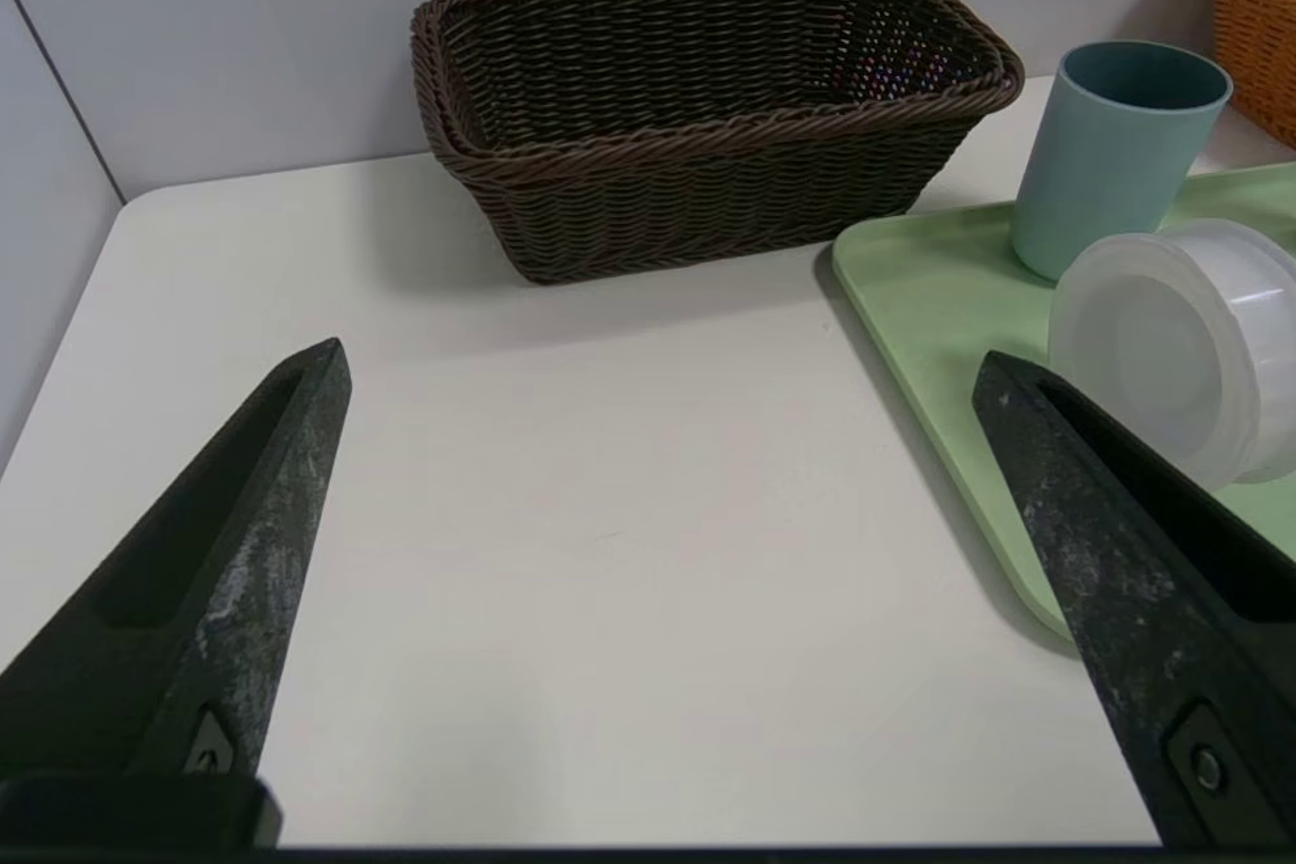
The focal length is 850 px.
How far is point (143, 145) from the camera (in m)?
0.549
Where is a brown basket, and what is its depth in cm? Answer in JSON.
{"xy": [715, 93], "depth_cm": 56.0}
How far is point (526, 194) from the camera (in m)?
0.392
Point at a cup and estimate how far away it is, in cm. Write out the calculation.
Location: (1151, 87)
Endpoints: (1041, 124), (1175, 194)
Size in pixels = √((1175 − 1041)² + (194 − 124)²) = 151 px
True size ≈ 7.0 cm
Distance = focal length × true size / size in pixels = 850 × 7.0 / 151 = 39.4 cm
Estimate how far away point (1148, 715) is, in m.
0.085
